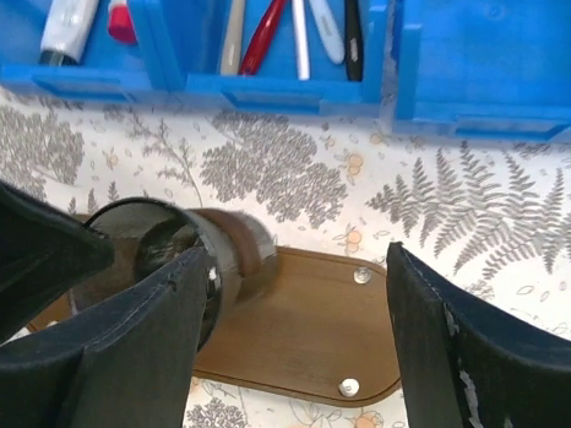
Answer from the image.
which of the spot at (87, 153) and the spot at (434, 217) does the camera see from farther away The spot at (87, 153).
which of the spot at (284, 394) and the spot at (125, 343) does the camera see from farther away The spot at (284, 394).
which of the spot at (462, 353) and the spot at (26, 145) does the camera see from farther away The spot at (26, 145).
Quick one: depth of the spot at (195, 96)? 354 millimeters.
